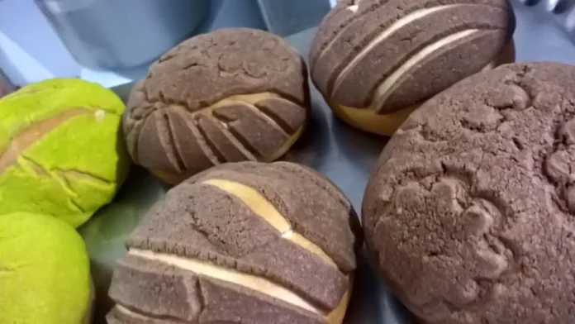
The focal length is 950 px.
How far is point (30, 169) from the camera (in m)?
0.477
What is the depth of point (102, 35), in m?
0.578
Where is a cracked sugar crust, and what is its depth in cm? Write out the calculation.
Position in the image: (217, 102)
Edges: (126, 135), (306, 71)
Size in the image = sqrt((306 - 126)^2 + (135 - 71)^2) = 191 px
Actual size: about 9.5 cm
Depth = focal length * actual size / size in the image = 950 * 9.5 / 191 = 47.3 cm
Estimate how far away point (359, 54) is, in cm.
45.4
